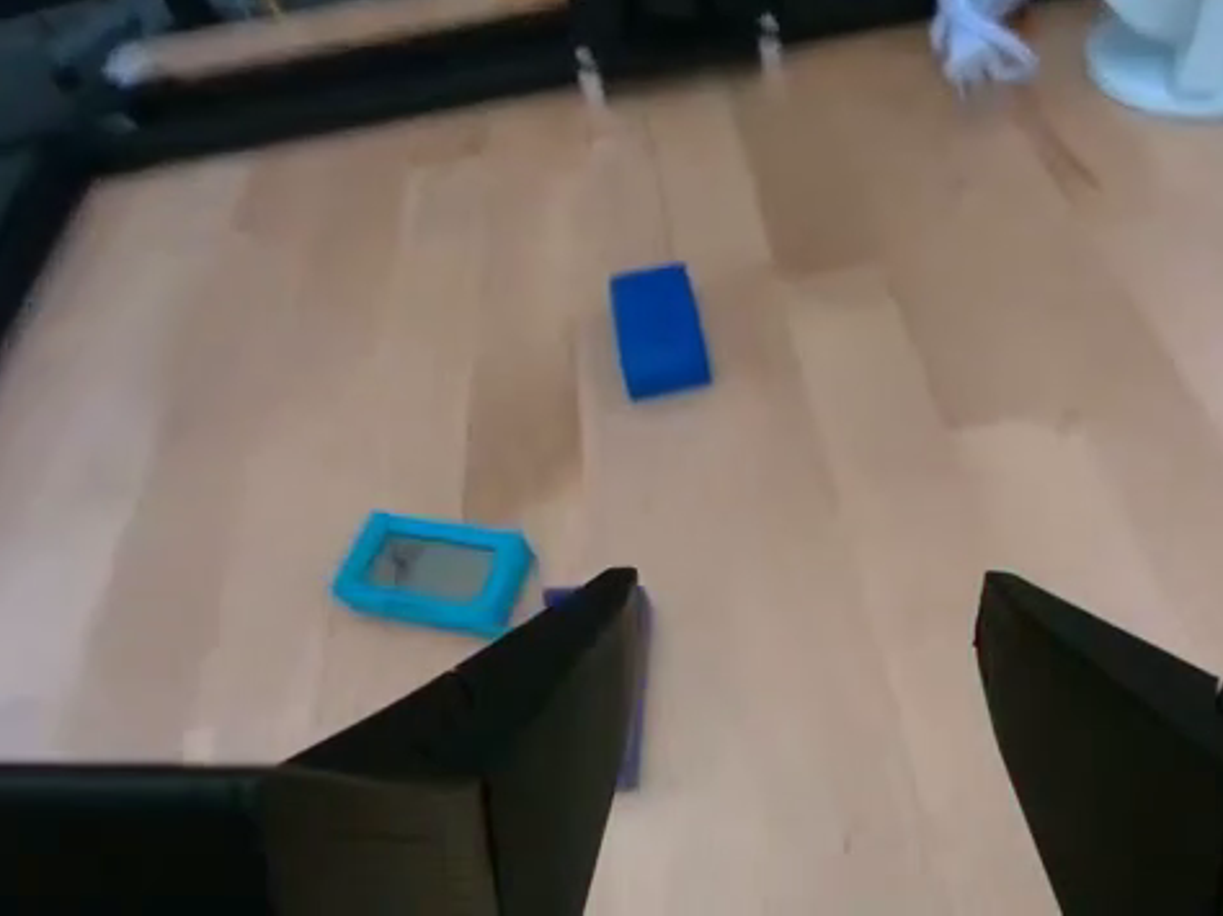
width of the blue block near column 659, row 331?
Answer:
around 0.037 m
